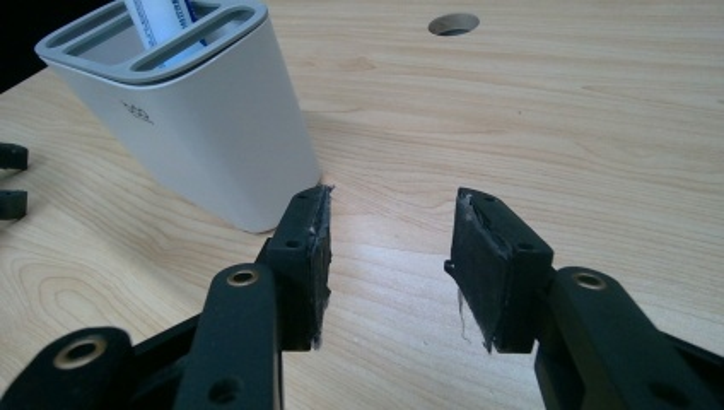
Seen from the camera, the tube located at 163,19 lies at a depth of twenty centimetres.
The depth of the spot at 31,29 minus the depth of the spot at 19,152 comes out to thirty-two centimetres.
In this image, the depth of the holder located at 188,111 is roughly sixteen centimetres.
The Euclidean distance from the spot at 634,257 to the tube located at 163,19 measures twenty-seven centimetres.
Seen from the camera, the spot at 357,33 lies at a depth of forty centimetres.
